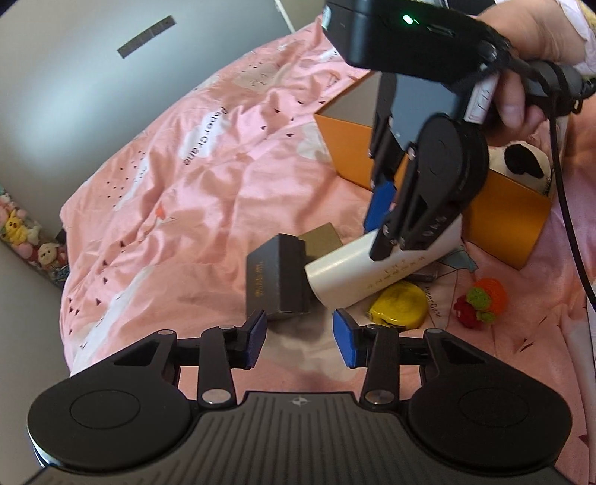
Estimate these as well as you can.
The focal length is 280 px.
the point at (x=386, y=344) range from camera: 8.8 centimetres
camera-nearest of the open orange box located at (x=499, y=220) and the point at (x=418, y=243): the point at (x=418, y=243)
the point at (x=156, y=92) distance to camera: 111.6 centimetres
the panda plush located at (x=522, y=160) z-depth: 20.7 centimetres
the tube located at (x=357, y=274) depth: 21.6 centimetres
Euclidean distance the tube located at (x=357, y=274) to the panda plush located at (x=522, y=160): 21.6 centimetres
